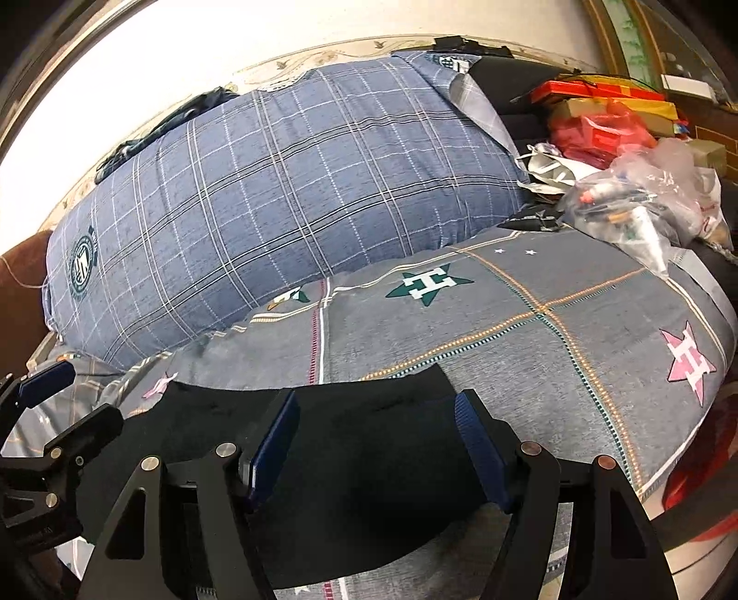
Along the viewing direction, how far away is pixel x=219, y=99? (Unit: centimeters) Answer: 43.4 centimeters.
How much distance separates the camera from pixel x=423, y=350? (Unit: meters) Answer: 0.260 meters.
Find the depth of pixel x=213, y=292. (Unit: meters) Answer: 0.464 meters.
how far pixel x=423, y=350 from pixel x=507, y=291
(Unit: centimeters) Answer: 12.6 centimeters.
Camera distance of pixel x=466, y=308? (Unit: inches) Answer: 11.5 inches.
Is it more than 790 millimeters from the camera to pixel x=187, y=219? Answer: No.
